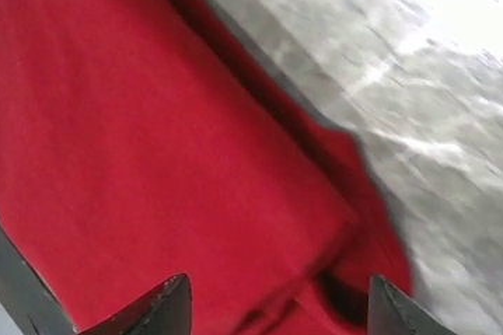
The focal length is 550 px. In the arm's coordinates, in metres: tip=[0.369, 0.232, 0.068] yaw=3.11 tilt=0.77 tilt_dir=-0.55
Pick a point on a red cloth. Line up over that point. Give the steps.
Red cloth: pixel (140, 156)
Going straight down, the gripper lands at: (363, 228)
Offset right in the picture ~ -0.103 m
Offset up in the picture ~ 0.000 m
Picture right, in the arm's axes = (cos(yaw), sin(yaw)) = (cos(3.11), sin(3.11)) = (-1.000, 0.032)
Picture up, in the arm's axes = (-sin(yaw), cos(yaw)) = (-0.032, -1.000)
Move = offset right * picture right + offset up * picture up = -0.103 * (-1.000, 0.032) + 0.000 * (-0.032, -1.000) = (0.103, -0.003) m
Goal = tip + move = (0.369, 0.232) + (0.103, -0.003) = (0.472, 0.229) m
Length of the move = sqrt(0.103**2 + (-0.003)**2) = 0.103 m
Already lined up (within 0.02 m)? 0.103 >= 0.02, so no
